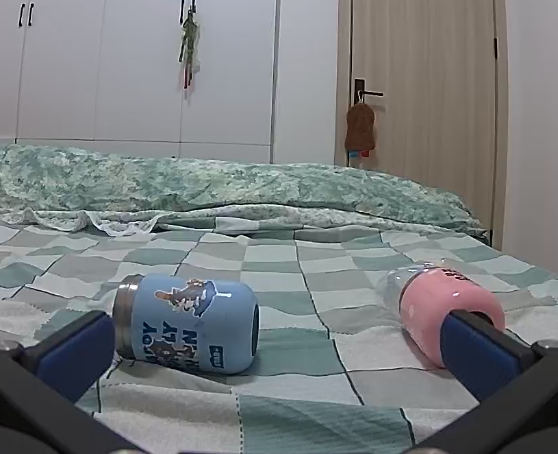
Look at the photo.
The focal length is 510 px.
measured depth of the spot at pixel (11, 415) = 7 cm
nearer to lens (the spot at pixel (368, 414) / the spot at pixel (147, 230)) = the spot at pixel (368, 414)
estimated depth of the spot at pixel (533, 400) = 7 cm
the spot at pixel (168, 328) depth (from camera) = 40 cm
deeper object, the spot at pixel (144, 185) vs the spot at pixel (109, 301) = the spot at pixel (144, 185)
distance between the spot at pixel (11, 415) and the spot at pixel (533, 400) = 9 cm
est. distance the spot at pixel (144, 185) to the spot at pixel (168, 328) = 90 cm
the spot at pixel (109, 301) to the spot at pixel (147, 230) straight line = 54 cm
